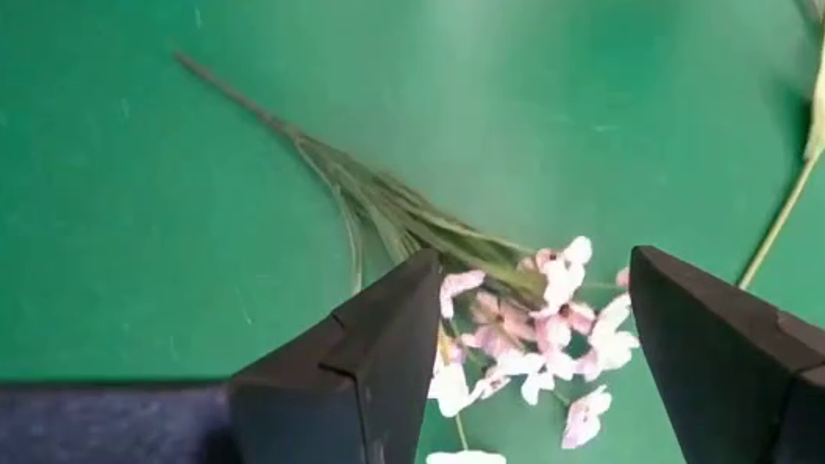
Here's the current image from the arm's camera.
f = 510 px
The TCP, moving up or down in the tool frame to center on the blossoms at [527, 331], needs to go 98 millimeters down.
